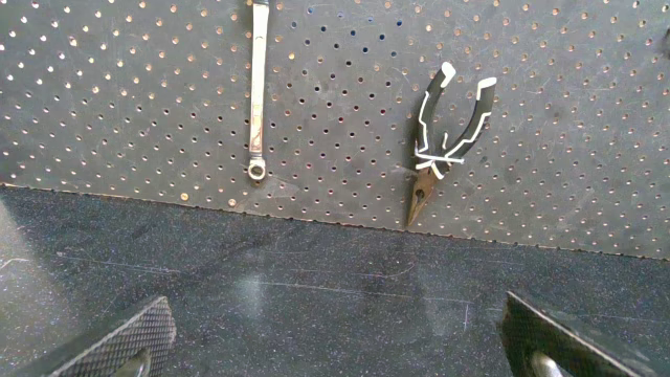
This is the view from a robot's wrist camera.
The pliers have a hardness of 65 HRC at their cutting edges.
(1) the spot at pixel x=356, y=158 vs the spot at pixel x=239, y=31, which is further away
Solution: The spot at pixel x=356, y=158 is further.
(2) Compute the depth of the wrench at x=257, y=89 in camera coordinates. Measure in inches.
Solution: The camera is 12.4 inches from the wrench at x=257, y=89.
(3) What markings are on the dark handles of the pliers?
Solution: White lines and white tips
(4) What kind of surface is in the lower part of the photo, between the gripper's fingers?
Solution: It is a dark, speckled surface with some light scratches.
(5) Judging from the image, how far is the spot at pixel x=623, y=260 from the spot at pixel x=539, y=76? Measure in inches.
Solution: Somewhere around 10.0 inches.
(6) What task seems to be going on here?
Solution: The gripper seems to be about to pick up or put away a hand tool, though it isn't holding anything yet.
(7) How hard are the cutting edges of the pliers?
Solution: The cutting edges of the pliers have a hardness of 65 HRC.
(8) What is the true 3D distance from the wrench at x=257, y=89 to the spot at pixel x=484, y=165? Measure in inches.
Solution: Around 9.4 inches, point to point.
